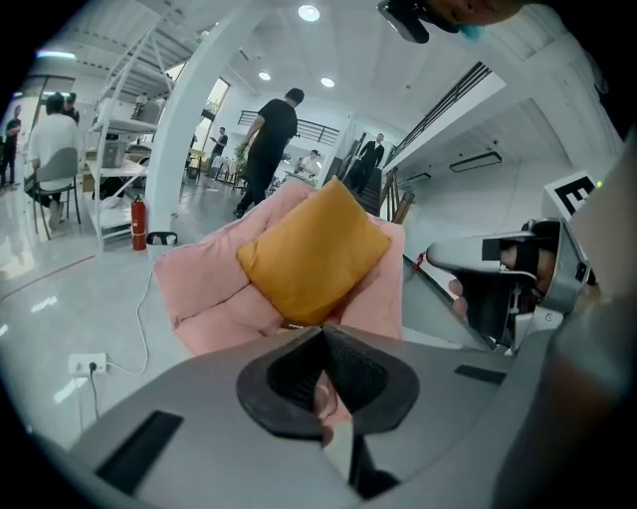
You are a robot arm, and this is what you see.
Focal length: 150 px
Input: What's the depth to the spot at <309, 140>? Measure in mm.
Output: 5028 millimetres.
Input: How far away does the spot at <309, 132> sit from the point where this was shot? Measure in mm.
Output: 4951 millimetres.
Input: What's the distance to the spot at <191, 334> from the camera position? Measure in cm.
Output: 25.3 centimetres.
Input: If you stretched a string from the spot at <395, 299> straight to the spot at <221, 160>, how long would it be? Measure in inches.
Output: 191.6 inches.
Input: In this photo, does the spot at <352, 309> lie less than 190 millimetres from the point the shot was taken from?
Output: No.
